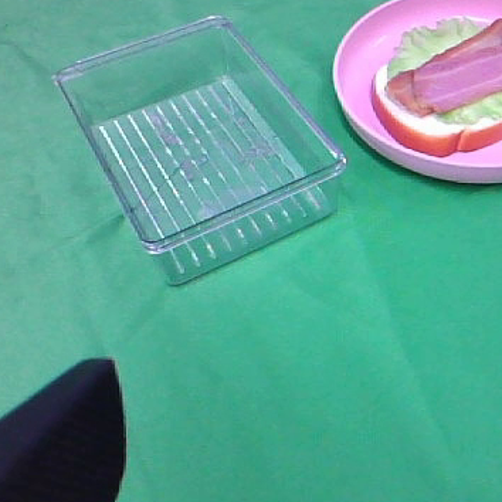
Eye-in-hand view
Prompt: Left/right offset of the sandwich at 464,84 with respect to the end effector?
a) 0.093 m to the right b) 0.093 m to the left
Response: a

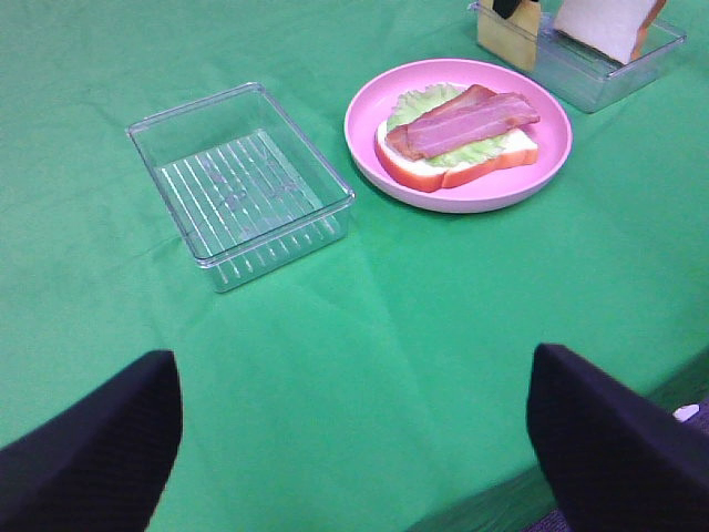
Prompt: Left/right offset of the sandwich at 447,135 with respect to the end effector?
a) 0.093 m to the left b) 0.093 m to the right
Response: b

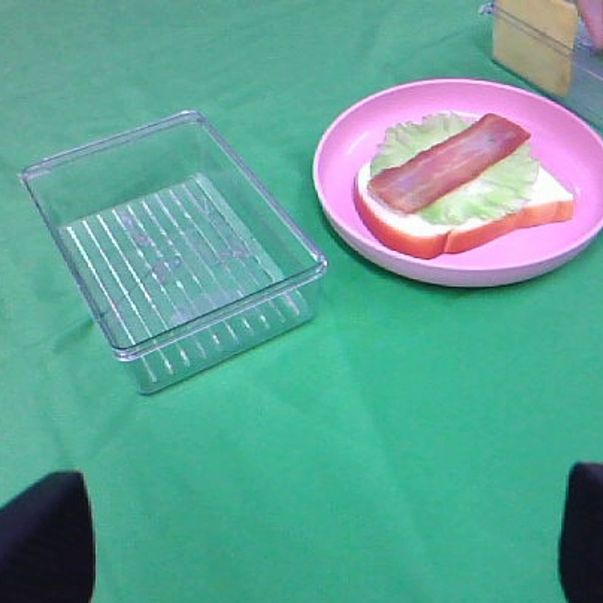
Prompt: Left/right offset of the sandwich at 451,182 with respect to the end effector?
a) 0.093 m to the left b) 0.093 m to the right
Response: b

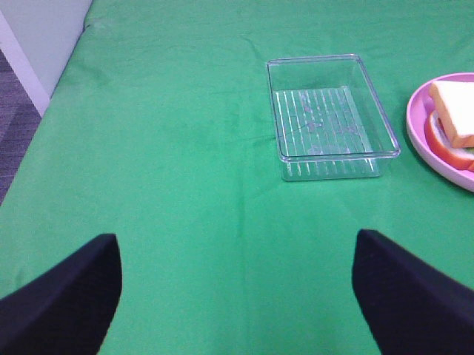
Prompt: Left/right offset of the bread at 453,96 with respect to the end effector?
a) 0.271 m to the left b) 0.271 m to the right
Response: b

